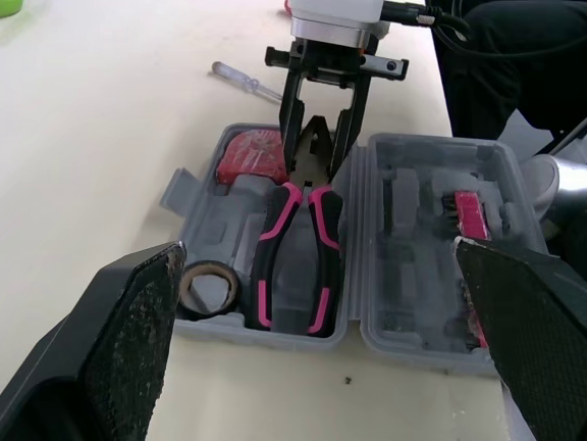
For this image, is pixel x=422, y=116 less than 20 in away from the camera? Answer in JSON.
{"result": true}
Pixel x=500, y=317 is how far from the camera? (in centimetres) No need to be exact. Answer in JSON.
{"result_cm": 8}
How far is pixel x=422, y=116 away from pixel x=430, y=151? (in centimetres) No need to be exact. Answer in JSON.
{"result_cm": 7}
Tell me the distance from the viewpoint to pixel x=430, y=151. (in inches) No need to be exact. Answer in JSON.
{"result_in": 13}
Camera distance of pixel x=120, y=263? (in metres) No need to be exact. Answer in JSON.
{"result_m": 0.08}
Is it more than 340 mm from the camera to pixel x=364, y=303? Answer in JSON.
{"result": false}
